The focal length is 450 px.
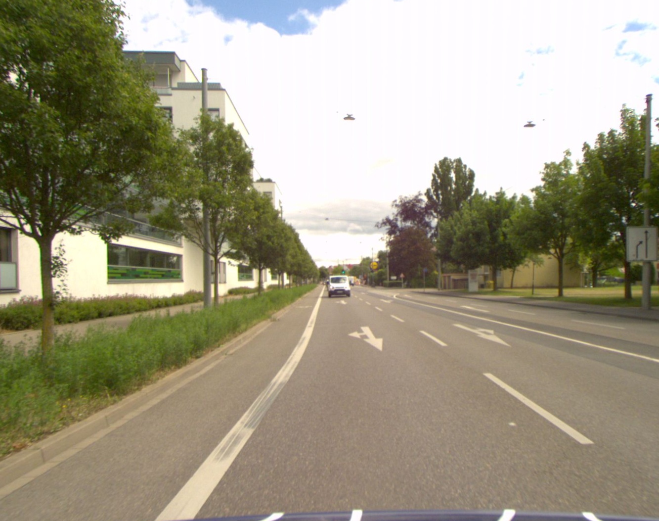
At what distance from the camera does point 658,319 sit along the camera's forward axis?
665 inches

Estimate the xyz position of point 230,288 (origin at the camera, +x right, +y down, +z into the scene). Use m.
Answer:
(-10.70, 3.22, 50.59)

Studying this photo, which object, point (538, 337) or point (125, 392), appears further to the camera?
point (538, 337)

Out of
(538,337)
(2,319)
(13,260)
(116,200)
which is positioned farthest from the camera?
(13,260)

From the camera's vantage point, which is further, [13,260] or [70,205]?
[13,260]

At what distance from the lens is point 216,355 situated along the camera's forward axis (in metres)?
9.92

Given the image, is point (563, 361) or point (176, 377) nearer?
point (176, 377)

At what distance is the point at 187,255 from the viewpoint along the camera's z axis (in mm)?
36521

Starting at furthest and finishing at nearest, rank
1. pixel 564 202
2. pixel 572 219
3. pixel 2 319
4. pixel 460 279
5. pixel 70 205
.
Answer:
pixel 460 279 → pixel 564 202 → pixel 572 219 → pixel 2 319 → pixel 70 205

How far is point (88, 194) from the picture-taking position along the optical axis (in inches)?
301

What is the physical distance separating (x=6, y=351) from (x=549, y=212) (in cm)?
3114

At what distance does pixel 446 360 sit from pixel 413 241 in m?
71.9

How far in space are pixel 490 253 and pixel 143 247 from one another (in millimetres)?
30560

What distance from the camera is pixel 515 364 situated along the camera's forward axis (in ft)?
26.7

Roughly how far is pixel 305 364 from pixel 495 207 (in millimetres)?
38132

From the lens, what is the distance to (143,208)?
8305 mm

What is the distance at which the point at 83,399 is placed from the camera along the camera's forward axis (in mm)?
5766

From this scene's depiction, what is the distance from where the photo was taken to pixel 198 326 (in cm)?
1059

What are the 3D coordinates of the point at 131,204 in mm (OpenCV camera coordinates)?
(-3184, -887, 7644)

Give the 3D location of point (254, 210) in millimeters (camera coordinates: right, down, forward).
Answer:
(-2845, -1913, 18084)

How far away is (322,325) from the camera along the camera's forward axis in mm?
16388

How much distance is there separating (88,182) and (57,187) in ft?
3.19

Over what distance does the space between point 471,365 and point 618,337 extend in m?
6.86
